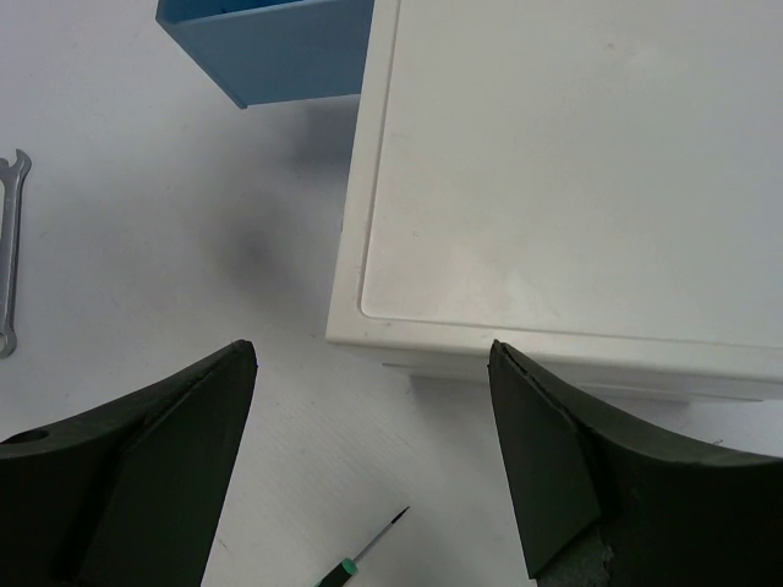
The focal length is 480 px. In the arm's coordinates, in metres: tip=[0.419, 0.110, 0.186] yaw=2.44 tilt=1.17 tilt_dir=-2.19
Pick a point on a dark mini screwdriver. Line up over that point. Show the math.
Dark mini screwdriver: pixel (346, 569)
Spot straight below the gripper: (380, 360)
Error right in the image ≈ -0.055 m
Error up in the image ≈ -0.104 m
Image right, in the arm's axes = (cos(yaw), sin(yaw)) = (cos(2.44), sin(2.44)) = (-0.764, 0.645)
Image up, in the arm's axes = (-sin(yaw), cos(yaw)) = (-0.645, -0.764)
Move = error right × image right + error up × image up = -0.055 × (-0.764, 0.645) + (-0.104) × (-0.645, -0.764) = (0.109, 0.044) m
New position = tip + move = (0.419, 0.110) + (0.109, 0.044) = (0.528, 0.154) m
Distance to move = √(0.109² + 0.044²) = 0.118 m
Lined up already (within 0.02 m)? 0.118 ≥ 0.02, so no
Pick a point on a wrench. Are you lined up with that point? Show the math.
Wrench: pixel (12, 174)
Spot straight below the gripper: (380, 360)
Error right in the image ≈ -0.368 m
Error up in the image ≈ 0.197 m
Image right, in the arm's axes = (cos(yaw), sin(yaw)) = (cos(2.44), sin(2.44)) = (-0.764, 0.645)
Image up, in the arm's axes = (-sin(yaw), cos(yaw)) = (-0.645, -0.764)
Move = error right × image right + error up × image up = -0.368 × (-0.764, 0.645) + 0.197 × (-0.645, -0.764) = (0.154, -0.388) m
New position = tip + move = (0.419, 0.110) + (0.154, -0.388) = (0.573, -0.278) m
Distance to move = √(0.154² + (-0.388)²) = 0.417 m
Lined up (within 0.02 m)? 0.417 ≥ 0.02, so no
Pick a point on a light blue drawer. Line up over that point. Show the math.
Light blue drawer: pixel (267, 51)
Spot straight below the gripper: (380, 360)
Error right in the image ≈ -0.066 m
Error up in the image ≈ 0.164 m
Image right, in the arm's axes = (cos(yaw), sin(yaw)) = (cos(2.44), sin(2.44)) = (-0.764, 0.645)
Image up, in the arm's axes = (-sin(yaw), cos(yaw)) = (-0.645, -0.764)
Move = error right × image right + error up × image up = -0.066 × (-0.764, 0.645) + 0.164 × (-0.645, -0.764) = (-0.055, -0.168) m
New position = tip + move = (0.419, 0.110) + (-0.055, -0.168) = (0.364, -0.058) m
Distance to move = √((-0.055)² + (-0.168)²) = 0.177 m
Lined up already (within 0.02 m)? 0.177 ≥ 0.02, so no
